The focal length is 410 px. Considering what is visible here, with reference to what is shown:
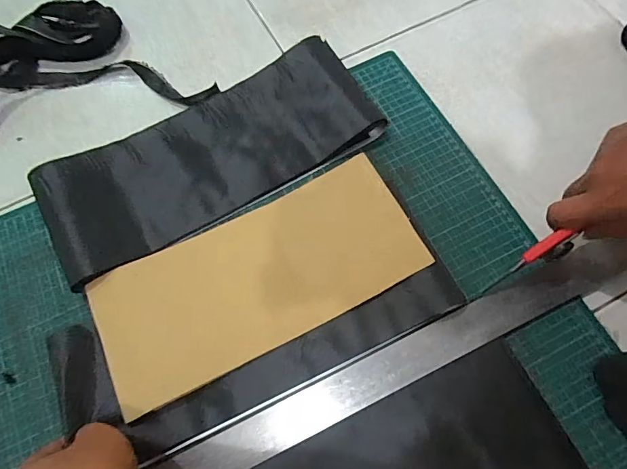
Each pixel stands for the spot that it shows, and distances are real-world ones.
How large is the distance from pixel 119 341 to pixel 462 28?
555 millimetres

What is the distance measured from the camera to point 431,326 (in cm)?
39.4

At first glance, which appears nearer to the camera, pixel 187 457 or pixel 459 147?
pixel 187 457

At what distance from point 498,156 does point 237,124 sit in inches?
11.95

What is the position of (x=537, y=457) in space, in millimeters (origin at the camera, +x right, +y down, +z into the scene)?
(193, 192, 355)

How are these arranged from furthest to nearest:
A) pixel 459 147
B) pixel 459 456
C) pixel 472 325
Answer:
1. pixel 459 147
2. pixel 472 325
3. pixel 459 456

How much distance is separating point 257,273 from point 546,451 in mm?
307

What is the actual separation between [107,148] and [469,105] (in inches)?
16.76

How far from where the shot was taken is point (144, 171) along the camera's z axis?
0.458 meters

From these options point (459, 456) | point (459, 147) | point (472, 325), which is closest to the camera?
point (459, 456)

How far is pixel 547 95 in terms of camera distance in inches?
19.63

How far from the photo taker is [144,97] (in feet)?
1.647

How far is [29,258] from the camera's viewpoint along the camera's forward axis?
44.0 centimetres

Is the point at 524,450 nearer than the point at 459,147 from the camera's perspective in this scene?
Yes

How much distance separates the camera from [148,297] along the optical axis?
0.406 meters

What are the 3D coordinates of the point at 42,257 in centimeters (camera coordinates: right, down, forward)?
(-29.0, 2.5, 44.0)

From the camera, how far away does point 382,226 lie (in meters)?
0.427

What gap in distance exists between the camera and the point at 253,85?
492mm

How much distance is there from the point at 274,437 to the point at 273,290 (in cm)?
13.5

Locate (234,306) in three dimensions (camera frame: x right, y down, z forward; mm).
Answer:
(-79, 71, 409)

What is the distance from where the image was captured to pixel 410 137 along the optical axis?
1.578 ft

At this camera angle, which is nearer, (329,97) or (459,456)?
(459,456)

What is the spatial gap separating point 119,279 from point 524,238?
41.7cm
